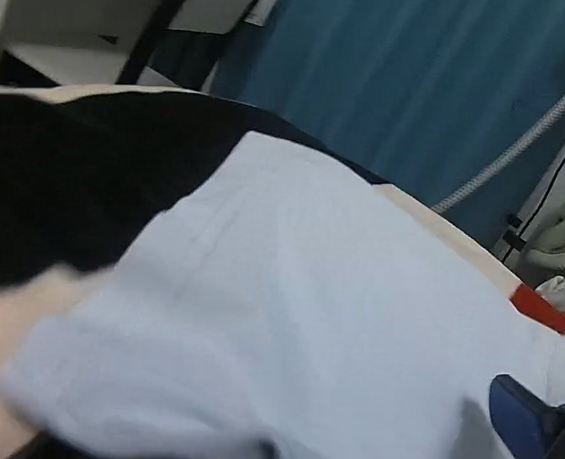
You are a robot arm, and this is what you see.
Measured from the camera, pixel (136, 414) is 3.7 in away.
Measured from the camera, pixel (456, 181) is 48.8 in away.
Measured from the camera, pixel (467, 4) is 44.8 in away.
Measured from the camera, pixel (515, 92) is 44.4 in away.
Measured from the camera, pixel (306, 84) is 54.8 in away.
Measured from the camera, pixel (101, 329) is 4.3 in away.
